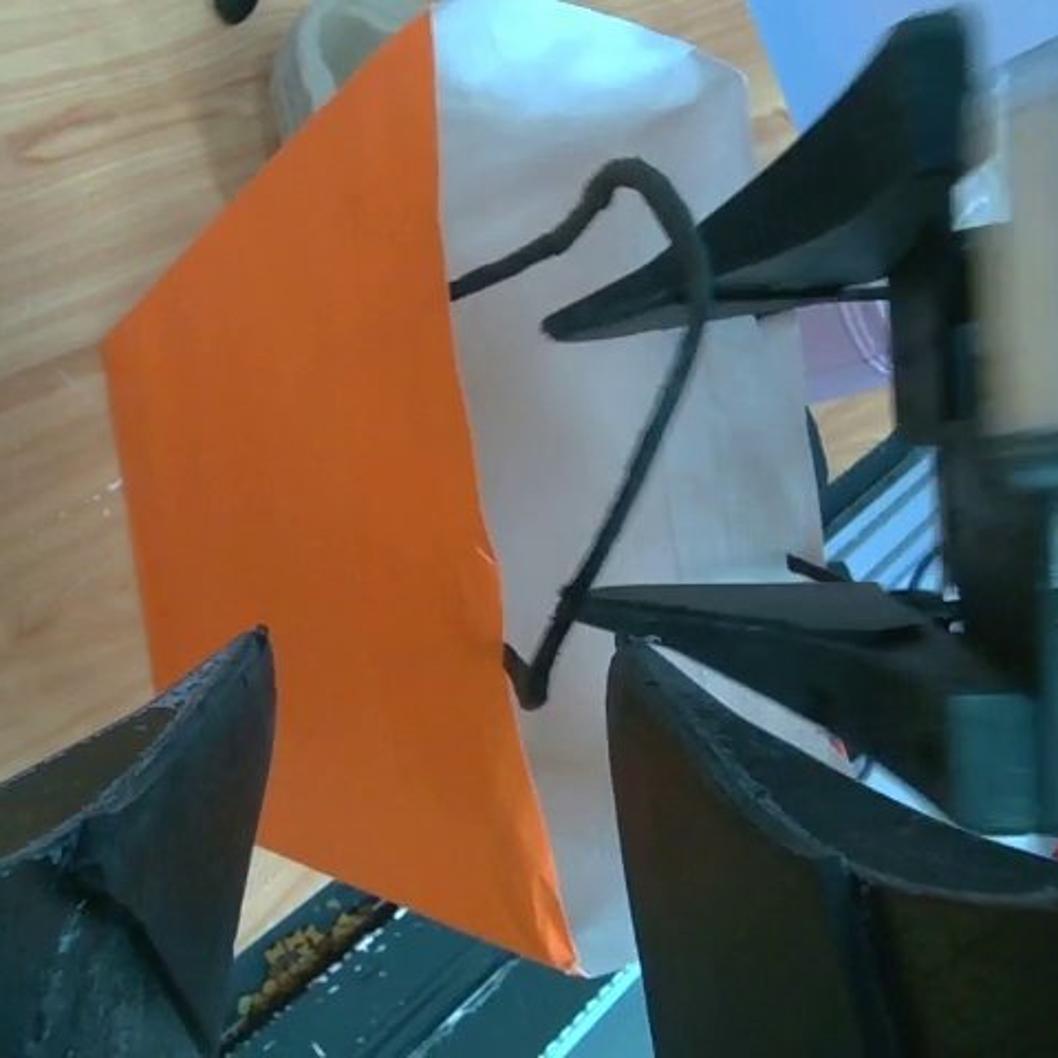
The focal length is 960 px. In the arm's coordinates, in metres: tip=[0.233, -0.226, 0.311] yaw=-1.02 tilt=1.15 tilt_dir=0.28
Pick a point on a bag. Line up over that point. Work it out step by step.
Bag: pixel (375, 446)
Going straight down, the gripper lands at: (74, 683)
Offset right in the image ≈ 0.021 m
Offset up in the image ≈ 0.052 m
Image right, in the arm's axes = (cos(yaw), sin(yaw)) = (cos(-1.02), sin(-1.02)) = (0.523, -0.852)
Image up, in the arm's axes = (-sin(yaw), cos(yaw)) = (0.852, 0.523)
Move = offset right * image right + offset up * image up = 0.021 * (0.523, -0.852) + 0.052 * (0.852, 0.523) = (0.055, 0.009) m
New position = tip + move = (0.233, -0.226) + (0.055, 0.009) = (0.288, -0.217) m
Distance to move = sqrt(0.055^2 + 0.009^2) = 0.056 m
Lined up to begin with (within 0.02 m)? 0.056 >= 0.02, so no
